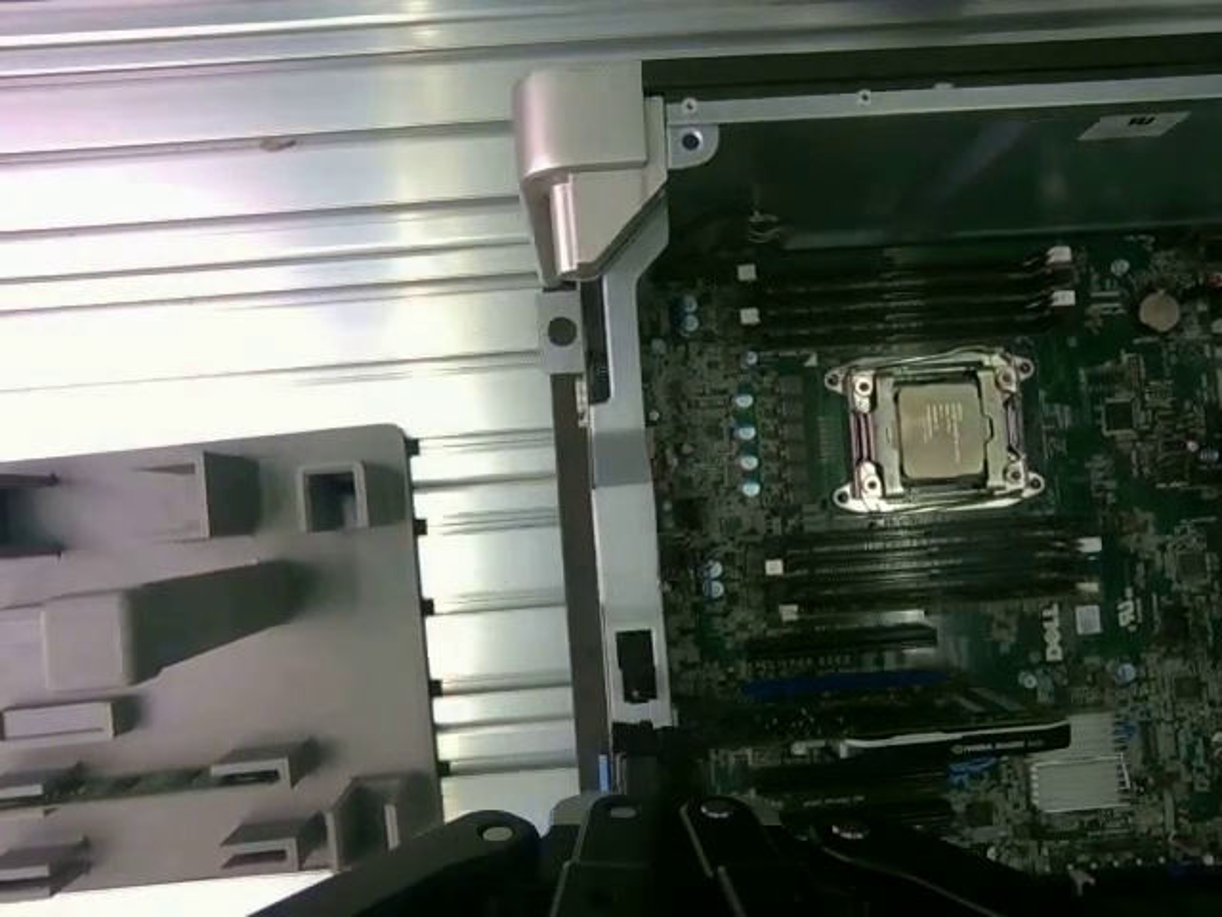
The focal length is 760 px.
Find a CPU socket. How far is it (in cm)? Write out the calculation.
Position in the image: (936, 421)
Edge pixels: (851, 438), (1022, 424)
Size in the image = sqrt((1022 - 851)^2 + (438 - 424)^2) = 172 px
Real size: about 8.3 cm
Distance = focal length * real size / size in the image = 760 * 8.3 / 172 = 36.7 cm
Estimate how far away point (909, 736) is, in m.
0.286
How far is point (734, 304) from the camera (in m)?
0.359
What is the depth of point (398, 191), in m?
0.379
